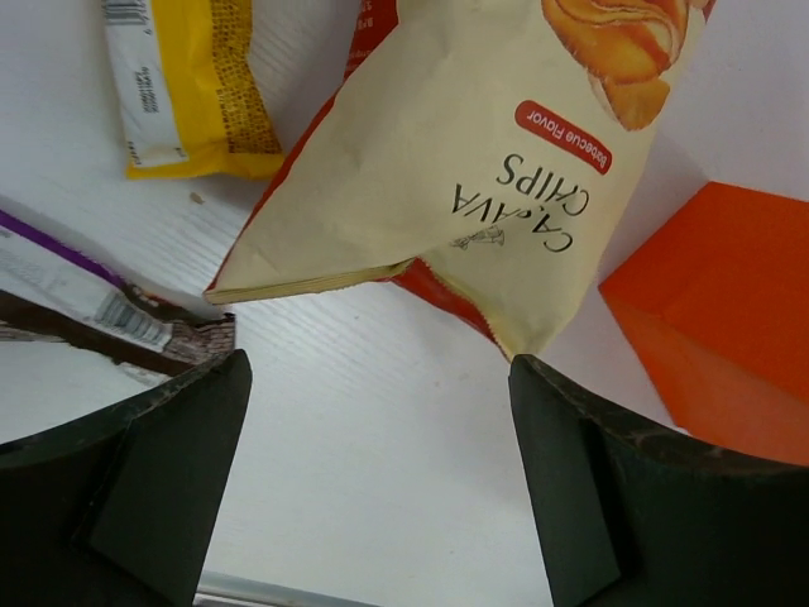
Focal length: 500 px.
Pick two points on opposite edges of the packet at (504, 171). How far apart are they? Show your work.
Physical span ≈ 12.4 cm
Edges: (337, 93), (616, 223)
Apparent span = √((616 - 337)² + (223 - 93)²) = 308 px
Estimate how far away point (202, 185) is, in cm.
23.0
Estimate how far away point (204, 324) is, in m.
0.237
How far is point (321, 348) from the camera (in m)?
0.288
